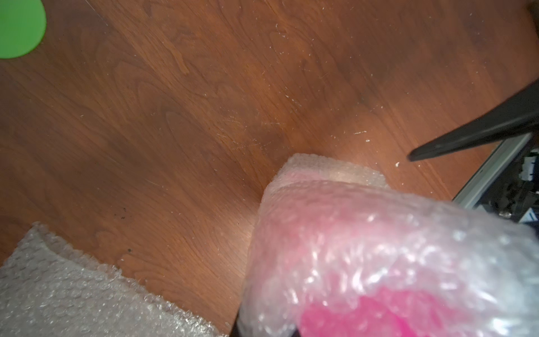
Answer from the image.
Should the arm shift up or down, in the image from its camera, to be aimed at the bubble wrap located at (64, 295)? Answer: Down
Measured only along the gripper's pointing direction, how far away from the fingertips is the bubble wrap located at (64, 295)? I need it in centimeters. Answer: 5.6 cm
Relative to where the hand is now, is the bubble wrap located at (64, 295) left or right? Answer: Left
